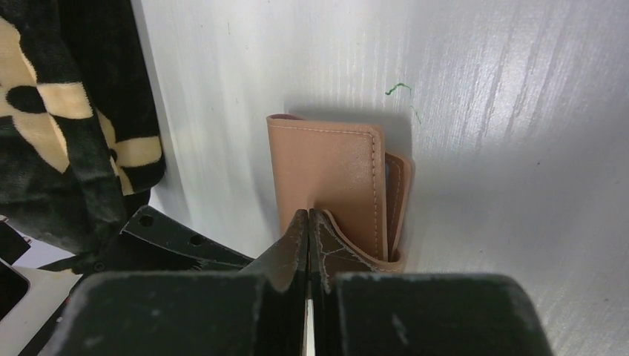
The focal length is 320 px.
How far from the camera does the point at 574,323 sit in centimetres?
9.3

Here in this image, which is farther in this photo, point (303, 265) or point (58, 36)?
point (58, 36)

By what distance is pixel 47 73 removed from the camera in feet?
0.91

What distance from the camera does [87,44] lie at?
0.29 metres

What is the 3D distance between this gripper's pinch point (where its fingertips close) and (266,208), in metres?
0.08

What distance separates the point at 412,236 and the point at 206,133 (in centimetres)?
19.7

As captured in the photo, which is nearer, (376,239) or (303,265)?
(303,265)

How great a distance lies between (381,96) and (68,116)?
1.024 ft

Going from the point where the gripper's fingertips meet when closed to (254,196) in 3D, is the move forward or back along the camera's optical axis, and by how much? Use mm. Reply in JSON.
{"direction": "forward", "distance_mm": 84}

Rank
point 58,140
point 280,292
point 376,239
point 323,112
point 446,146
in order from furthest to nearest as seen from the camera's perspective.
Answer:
1. point 58,140
2. point 323,112
3. point 376,239
4. point 446,146
5. point 280,292

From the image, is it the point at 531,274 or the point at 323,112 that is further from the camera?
the point at 323,112

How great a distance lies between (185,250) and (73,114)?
0.706 feet

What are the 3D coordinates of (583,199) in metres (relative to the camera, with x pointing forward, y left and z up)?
(0.082, -0.070, -0.005)

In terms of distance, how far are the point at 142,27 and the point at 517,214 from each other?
0.35 m

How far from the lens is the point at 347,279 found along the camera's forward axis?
0.03 metres

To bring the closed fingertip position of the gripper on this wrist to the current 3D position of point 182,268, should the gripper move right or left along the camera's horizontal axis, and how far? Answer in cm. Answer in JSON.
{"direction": "left", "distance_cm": 7.3}

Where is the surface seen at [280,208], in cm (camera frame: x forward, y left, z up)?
(17.0, 1.7, -1.5)

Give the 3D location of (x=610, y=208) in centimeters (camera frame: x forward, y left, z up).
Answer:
(7.9, -7.3, -0.7)

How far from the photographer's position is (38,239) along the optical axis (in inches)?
13.84

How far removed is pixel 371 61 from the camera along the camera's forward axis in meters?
0.12

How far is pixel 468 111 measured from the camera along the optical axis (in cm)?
9.8

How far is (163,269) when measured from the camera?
189mm

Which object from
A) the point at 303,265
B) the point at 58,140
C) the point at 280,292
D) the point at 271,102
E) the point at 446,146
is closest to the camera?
the point at 280,292

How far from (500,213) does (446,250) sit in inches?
1.06

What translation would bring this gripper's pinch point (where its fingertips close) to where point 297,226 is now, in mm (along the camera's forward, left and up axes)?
(-32, 4, -1)

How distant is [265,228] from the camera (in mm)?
237

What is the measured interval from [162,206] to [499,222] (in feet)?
1.66
